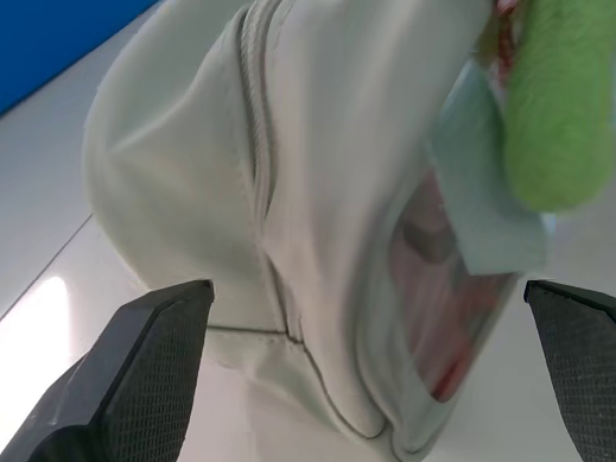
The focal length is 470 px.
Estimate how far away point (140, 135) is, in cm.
11.5
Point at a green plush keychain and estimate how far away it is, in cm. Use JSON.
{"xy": [558, 115], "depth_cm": 9.7}
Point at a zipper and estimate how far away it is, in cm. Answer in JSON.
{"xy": [252, 38], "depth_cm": 9.7}
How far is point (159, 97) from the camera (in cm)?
12.3
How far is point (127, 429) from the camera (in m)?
0.063
